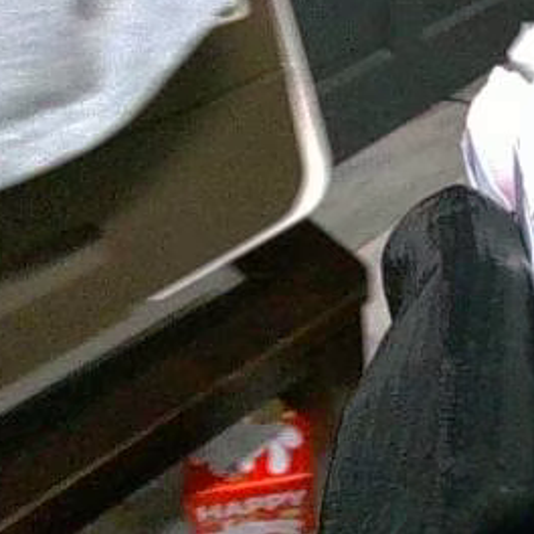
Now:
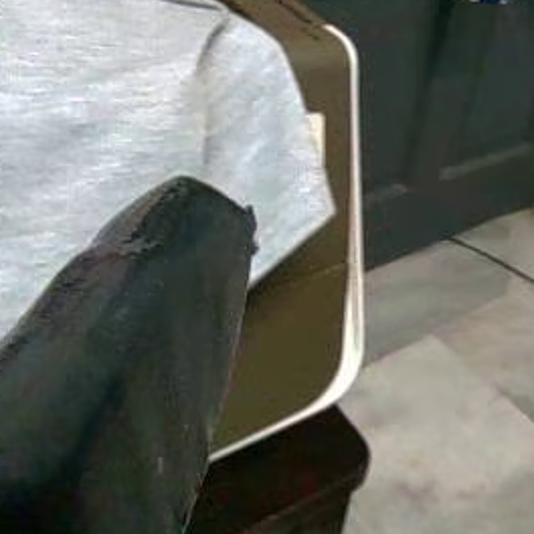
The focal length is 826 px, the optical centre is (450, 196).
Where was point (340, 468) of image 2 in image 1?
[345, 288]
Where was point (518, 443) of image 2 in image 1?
out of view
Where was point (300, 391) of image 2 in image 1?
[273, 204]
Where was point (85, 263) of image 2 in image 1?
on the gripper
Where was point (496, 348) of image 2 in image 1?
hidden
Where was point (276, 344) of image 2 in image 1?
[232, 156]
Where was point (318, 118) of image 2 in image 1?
out of view
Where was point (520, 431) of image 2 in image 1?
out of view
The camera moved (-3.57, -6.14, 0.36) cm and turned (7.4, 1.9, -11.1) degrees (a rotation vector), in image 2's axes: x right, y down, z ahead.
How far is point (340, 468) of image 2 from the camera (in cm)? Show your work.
Match in image 1: (345, 288)
Lens distortion: small
With the camera's turn undone = (345, 288) rotated by (-7.4, -1.9, 11.1) degrees = (288, 373)
Disparity in y = 373 - 468 = -95 px
Pixels from centre = 373 - 196 = 177 px
Depth = (focal length * move down - pixels from centre * move ahead) / disparity = (826 * (-6.14) - 177 * 0.36) / (-95) = (-5071.64 - 63.72) / (-95) = -5135.36 / (-95) = 54.1 cm
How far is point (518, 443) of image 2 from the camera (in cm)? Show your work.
Match in image 1: out of view, so can't triangulate
Estimated depth ≈ 110.9 cm
